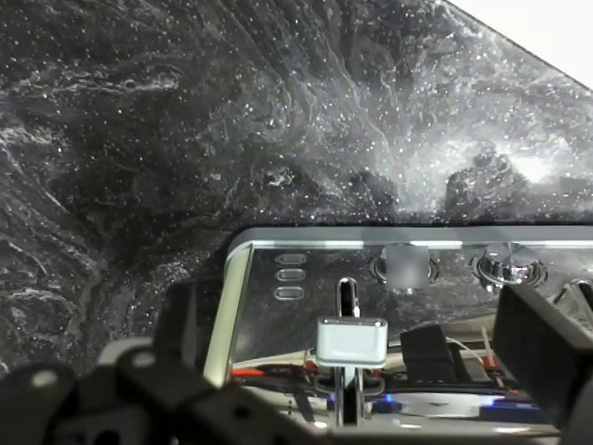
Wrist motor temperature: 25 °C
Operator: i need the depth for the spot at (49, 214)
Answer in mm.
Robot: I'd estimate 370 millimetres.
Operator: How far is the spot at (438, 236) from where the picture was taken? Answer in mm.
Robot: About 352 millimetres from the camera.
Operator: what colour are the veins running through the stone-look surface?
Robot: Pale grey to white
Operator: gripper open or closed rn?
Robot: Open
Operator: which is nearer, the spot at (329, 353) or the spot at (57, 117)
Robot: Pretty sure it's the spot at (329, 353).
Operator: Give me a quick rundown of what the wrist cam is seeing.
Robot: A dark, speckled stone-look surface with pale veins fills most of the view. Below it is a shiny, reflective panel with a metal rim, round chrome fittings and a few small oval marks. Dark, blurry gripper parts show along the bottom and right edges.
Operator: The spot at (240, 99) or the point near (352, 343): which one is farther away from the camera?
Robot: I'd go with the spot at (240, 99).
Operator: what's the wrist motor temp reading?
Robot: The wrist motor temperature reads 25 °C.
